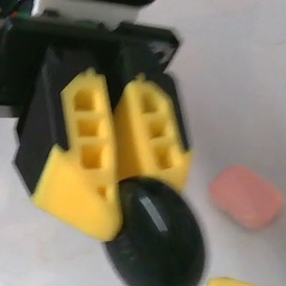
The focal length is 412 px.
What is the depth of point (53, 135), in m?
0.150
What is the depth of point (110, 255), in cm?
15.8
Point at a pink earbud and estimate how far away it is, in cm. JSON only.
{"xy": [246, 197], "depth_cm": 35.2}
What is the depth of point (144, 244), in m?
0.140
